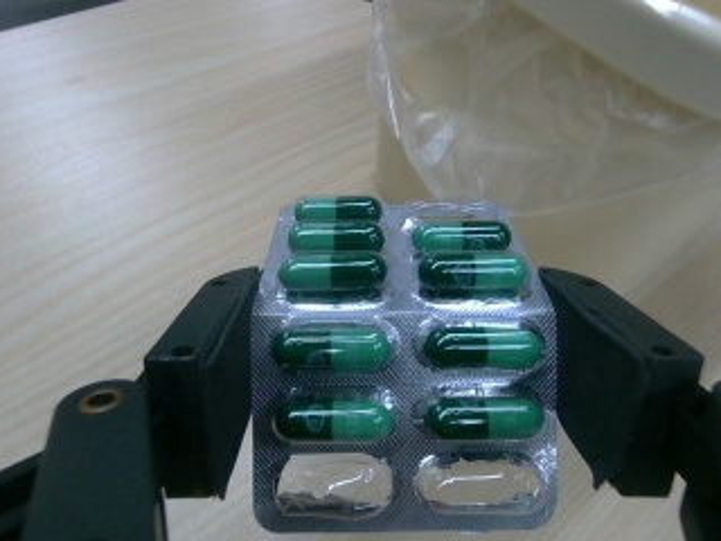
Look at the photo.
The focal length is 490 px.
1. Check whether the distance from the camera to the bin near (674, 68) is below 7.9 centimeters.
No.
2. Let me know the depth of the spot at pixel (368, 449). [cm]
The camera is 8.2 centimeters from the spot at pixel (368, 449).
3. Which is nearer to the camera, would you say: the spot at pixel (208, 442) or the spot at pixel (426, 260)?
The spot at pixel (208, 442) is the nearer one.
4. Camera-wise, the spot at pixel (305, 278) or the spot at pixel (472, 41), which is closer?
The spot at pixel (305, 278) is closer.
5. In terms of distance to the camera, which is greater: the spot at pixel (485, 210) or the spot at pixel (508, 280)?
It's the spot at pixel (485, 210).
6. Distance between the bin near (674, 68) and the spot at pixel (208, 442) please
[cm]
Around 13.0 centimeters, point to point.
